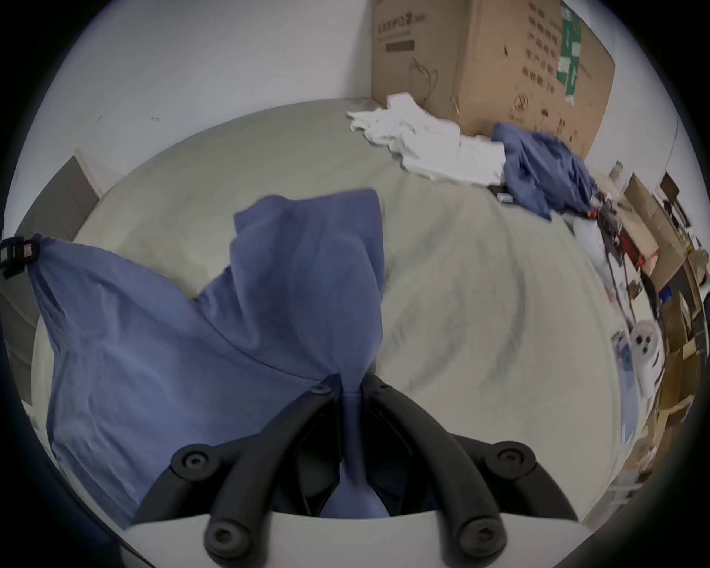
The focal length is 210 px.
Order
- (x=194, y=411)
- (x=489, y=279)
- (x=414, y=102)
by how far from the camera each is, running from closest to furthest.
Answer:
1. (x=194, y=411)
2. (x=489, y=279)
3. (x=414, y=102)

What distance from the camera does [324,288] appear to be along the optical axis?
5.51 inches

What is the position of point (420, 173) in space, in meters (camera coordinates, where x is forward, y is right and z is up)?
(0.241, 0.085, 0.145)

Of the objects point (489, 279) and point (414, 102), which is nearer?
point (489, 279)

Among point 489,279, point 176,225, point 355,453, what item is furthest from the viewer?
point 176,225

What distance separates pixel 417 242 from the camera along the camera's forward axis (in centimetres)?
17.7

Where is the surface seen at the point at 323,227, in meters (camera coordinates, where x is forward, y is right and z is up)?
(0.166, -0.026, 0.046)

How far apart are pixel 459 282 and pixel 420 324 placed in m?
0.051

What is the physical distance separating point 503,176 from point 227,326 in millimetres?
369

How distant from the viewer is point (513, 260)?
169 mm

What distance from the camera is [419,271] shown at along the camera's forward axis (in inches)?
6.36

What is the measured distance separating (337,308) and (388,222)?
10.3 centimetres

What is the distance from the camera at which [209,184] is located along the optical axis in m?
0.254

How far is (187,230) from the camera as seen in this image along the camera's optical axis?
198 mm

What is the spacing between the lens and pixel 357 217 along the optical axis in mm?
175

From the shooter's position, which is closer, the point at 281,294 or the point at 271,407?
the point at 271,407

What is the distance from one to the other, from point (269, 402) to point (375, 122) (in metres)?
0.454

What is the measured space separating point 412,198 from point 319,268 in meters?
0.136

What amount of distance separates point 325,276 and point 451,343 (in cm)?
9.8

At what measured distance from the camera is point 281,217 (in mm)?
167

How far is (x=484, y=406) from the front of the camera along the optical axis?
4.20 inches

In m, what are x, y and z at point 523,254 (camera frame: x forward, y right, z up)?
(0.173, 0.177, 0.032)

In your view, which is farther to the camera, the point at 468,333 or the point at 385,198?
the point at 385,198
